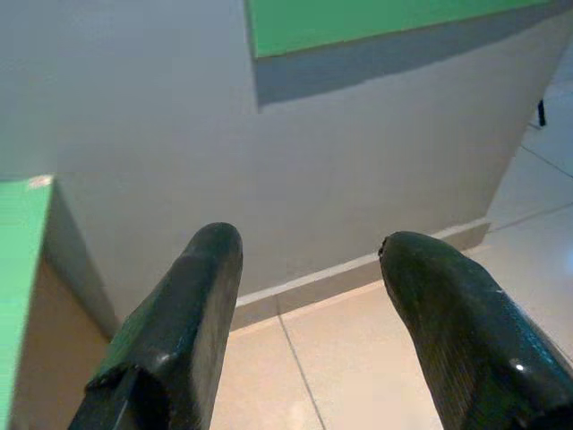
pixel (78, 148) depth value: 49 centimetres
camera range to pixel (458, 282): 7 centimetres
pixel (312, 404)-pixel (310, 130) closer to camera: Pixel (310, 130)
